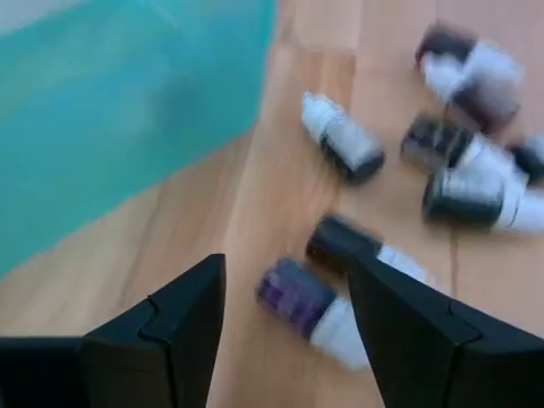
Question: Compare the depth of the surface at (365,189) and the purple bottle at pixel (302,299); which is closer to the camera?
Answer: The purple bottle at pixel (302,299)

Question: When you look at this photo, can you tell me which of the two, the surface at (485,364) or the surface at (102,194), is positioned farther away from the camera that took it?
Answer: The surface at (102,194)

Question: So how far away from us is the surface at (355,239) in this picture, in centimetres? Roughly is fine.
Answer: 13 centimeters

